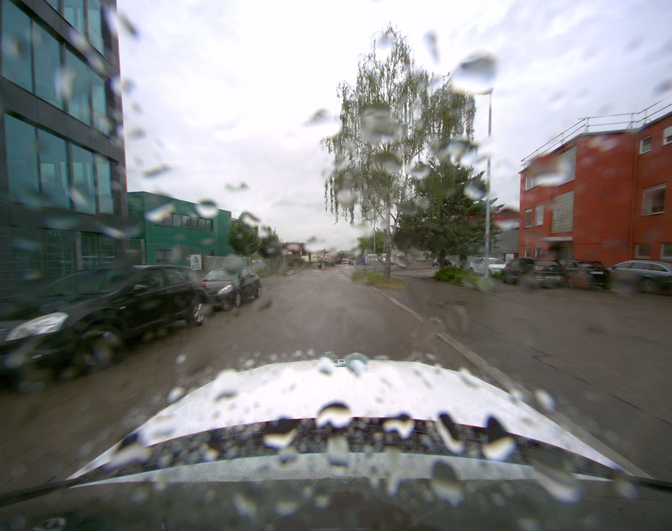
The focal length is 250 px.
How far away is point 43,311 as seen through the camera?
3.32 metres

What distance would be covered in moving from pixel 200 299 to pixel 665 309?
1317 centimetres

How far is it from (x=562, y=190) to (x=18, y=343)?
86.0ft

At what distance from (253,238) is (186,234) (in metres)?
7.67

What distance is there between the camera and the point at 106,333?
3885 millimetres

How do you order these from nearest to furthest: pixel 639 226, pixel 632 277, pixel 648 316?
1. pixel 648 316
2. pixel 632 277
3. pixel 639 226

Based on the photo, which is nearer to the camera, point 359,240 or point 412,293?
point 412,293

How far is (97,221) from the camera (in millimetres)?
12608

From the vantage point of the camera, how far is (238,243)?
3347 cm

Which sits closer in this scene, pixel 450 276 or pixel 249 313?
pixel 249 313

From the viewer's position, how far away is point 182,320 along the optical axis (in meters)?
6.03

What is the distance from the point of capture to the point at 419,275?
2076 cm

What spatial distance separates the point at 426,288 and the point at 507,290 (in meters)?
3.36

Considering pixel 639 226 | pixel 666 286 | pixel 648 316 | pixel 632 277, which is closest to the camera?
pixel 648 316

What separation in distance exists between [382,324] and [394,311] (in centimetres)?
170

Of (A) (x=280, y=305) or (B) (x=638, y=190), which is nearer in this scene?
(A) (x=280, y=305)

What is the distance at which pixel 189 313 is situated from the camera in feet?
19.9

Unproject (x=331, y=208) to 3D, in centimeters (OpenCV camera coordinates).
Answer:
(-50, -303, 1383)

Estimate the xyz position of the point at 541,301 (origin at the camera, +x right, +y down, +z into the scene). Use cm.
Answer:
(647, 119, 810)

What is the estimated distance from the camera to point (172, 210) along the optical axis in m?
27.9

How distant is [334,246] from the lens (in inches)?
2109

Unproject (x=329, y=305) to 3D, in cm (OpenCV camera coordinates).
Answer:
(-40, 147, 906)

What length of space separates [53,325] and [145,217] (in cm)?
2706
